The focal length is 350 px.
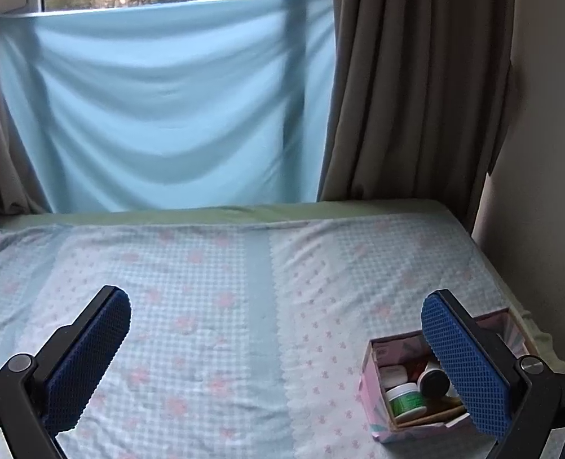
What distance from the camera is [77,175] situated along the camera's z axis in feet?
3.77

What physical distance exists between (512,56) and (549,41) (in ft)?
0.56

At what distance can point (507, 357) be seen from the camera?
75 millimetres

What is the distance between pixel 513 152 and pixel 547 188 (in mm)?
186

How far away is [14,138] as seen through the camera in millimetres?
949

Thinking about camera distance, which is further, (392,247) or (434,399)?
(392,247)

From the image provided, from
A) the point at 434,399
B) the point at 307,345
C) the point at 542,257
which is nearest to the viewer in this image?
the point at 434,399

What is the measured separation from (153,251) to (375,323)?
0.59m

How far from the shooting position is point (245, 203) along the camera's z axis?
131.6 cm

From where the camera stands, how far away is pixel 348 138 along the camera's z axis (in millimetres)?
996

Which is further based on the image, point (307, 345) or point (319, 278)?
point (319, 278)

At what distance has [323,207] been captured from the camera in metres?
1.05

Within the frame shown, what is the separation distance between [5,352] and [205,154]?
903 mm

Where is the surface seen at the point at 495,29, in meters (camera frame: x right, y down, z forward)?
(0.640, -0.571, 0.757)

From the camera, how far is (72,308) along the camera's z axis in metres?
0.72

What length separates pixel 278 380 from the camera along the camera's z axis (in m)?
0.62

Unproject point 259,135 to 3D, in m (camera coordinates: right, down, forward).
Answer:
(-0.078, -0.325, 1.167)

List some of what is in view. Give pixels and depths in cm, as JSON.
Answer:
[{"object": "small patterned cardboard box", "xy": [369, 402], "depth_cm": 54.6}, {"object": "green-labelled jar", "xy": [406, 400], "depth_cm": 50.6}, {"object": "blue cloth", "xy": [165, 100], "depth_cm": 104.2}, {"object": "bed", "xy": [193, 354], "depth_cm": 65.9}]
